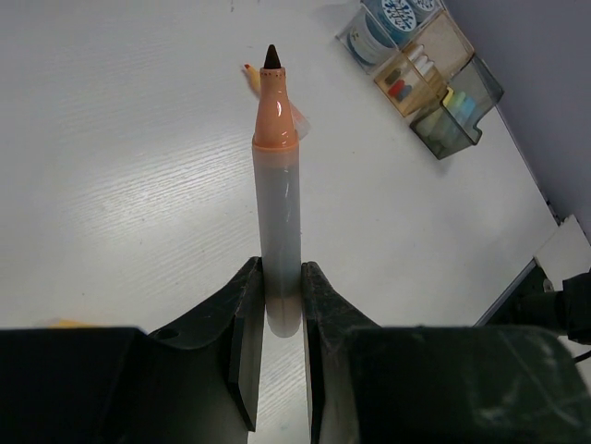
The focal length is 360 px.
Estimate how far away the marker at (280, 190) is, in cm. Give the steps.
True span ≈ 1.3 cm
Edges: (256, 191), (298, 190)
Span in pixels = √((298 - 256)² + (191 - 190)²) = 42 px
Distance = focal length × true span / span in pixels = 360 × 1.3 / 42 = 11.1 cm
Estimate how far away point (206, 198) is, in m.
0.355
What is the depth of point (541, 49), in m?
0.635
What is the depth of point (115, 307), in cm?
29.4
